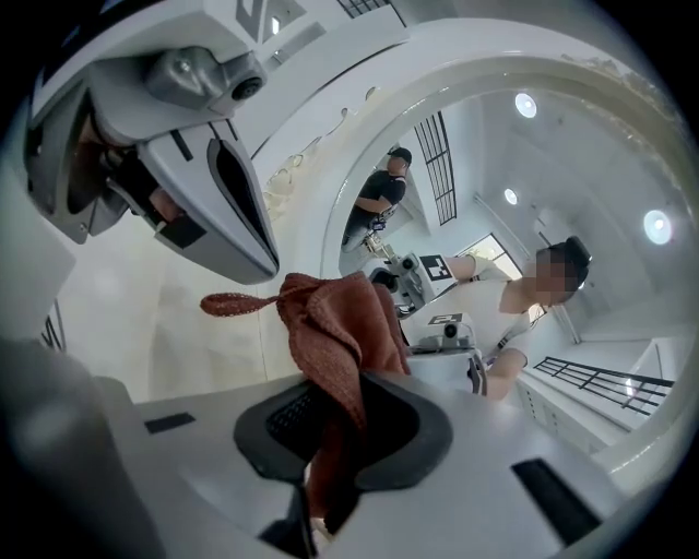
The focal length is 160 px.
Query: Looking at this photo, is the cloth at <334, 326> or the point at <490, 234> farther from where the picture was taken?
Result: the point at <490, 234>
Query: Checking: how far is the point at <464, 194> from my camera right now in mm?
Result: 4717 millimeters
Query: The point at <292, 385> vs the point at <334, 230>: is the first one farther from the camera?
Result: no
